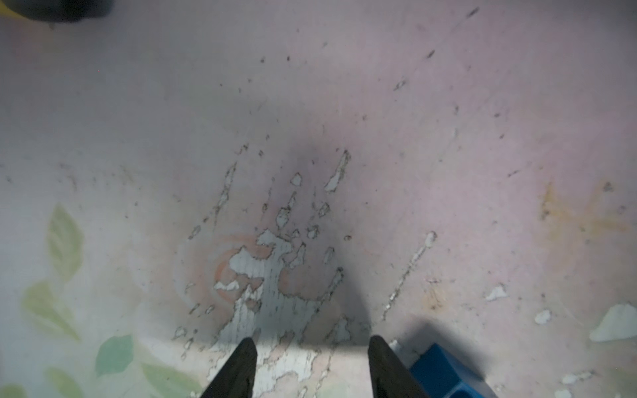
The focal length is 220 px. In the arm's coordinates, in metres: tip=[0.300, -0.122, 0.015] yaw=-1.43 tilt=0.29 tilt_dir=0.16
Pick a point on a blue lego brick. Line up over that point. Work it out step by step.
Blue lego brick: at (445, 379)
Going straight down, the gripper lands at: (311, 332)
Offset right in the picture ≈ 0.052 m
Offset up in the picture ≈ -0.009 m
Picture right, in the arm's axes = (cos(yaw), sin(yaw)) = (cos(-1.43), sin(-1.43)) = (0.140, -0.990)
Picture up, in the arm's axes = (-sin(yaw), cos(yaw)) = (0.990, 0.140)
Move = offset right * picture right + offset up * picture up = 0.052 * (0.140, -0.990) + (-0.009) * (0.990, 0.140) = (-0.002, -0.053) m
Goal = tip + move = (0.300, -0.122) + (-0.002, -0.053) = (0.298, -0.175) m
Length of the move = sqrt((-0.002)^2 + (-0.053)^2) = 0.053 m
Lined up already (within 0.02 m)? 0.053 >= 0.02, so no
